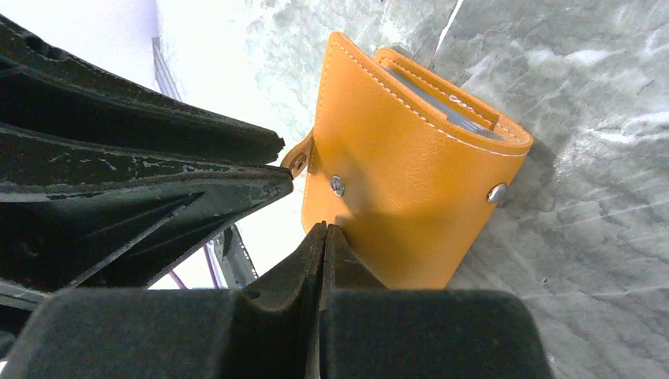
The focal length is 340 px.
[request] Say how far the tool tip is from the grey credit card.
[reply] 0.075 m, roughly.
